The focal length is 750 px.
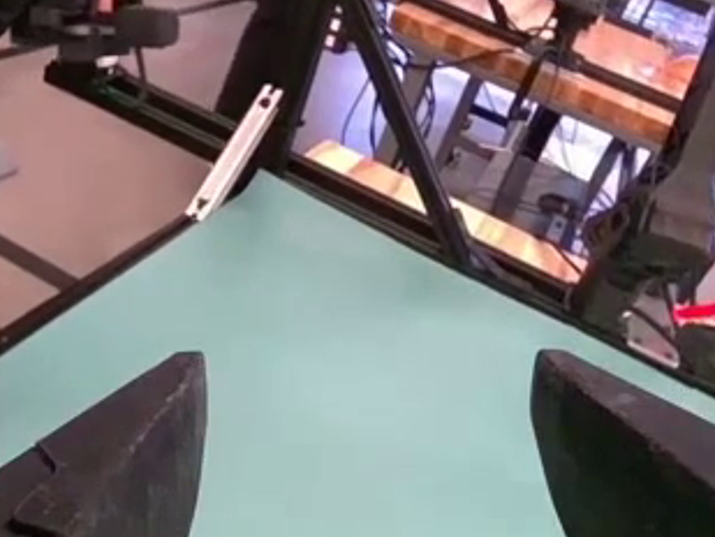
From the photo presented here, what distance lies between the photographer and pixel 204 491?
0.449 metres

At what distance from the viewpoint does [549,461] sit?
0.339 feet

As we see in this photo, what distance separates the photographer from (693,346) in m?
0.487

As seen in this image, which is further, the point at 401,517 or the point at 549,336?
the point at 549,336

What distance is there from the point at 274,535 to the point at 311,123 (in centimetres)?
61.0

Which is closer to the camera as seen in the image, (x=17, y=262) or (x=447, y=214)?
(x=447, y=214)

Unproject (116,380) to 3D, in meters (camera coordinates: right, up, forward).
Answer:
(-0.160, -0.074, 0.499)

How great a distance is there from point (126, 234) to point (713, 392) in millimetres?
1516

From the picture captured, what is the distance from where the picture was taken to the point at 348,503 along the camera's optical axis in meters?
0.479

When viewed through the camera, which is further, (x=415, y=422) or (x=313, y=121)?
(x=313, y=121)

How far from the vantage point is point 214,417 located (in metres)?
0.502

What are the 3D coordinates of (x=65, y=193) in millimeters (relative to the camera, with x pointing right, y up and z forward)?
(-788, 203, 2015)

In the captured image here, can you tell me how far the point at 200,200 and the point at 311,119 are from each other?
0.285 m

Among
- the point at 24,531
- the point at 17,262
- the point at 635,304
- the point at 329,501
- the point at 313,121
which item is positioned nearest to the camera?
the point at 24,531

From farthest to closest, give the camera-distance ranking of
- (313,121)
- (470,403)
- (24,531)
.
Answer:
1. (313,121)
2. (470,403)
3. (24,531)

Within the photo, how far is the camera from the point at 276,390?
545 mm

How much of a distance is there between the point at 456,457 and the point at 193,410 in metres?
0.476

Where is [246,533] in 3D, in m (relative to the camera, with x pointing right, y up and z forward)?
(-0.064, -0.152, 0.435)

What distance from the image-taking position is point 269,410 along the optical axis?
0.524m

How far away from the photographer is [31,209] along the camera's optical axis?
1.899 m

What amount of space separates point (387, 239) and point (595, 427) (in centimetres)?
69.9

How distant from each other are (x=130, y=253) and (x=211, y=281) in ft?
0.232

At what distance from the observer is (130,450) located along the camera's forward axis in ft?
0.240
